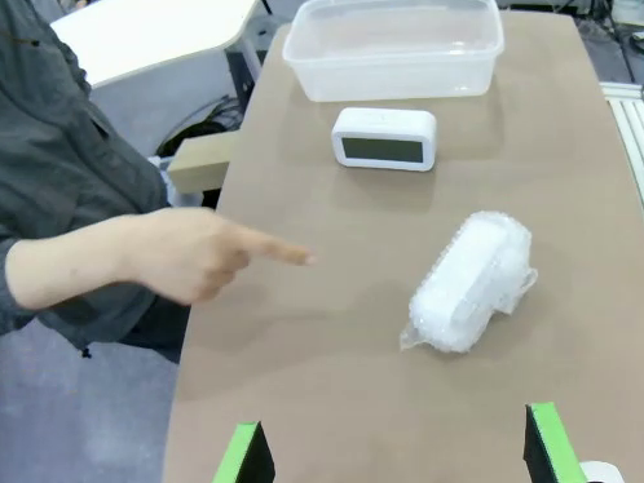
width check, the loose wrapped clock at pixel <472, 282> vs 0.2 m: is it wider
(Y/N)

N

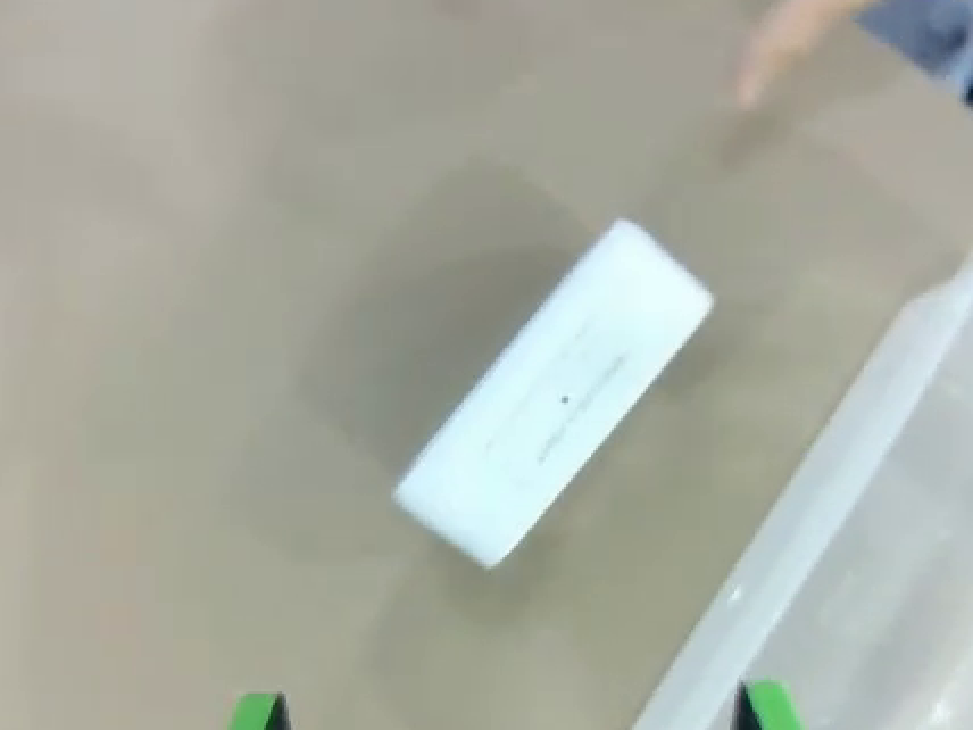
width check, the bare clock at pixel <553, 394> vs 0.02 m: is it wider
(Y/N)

Y

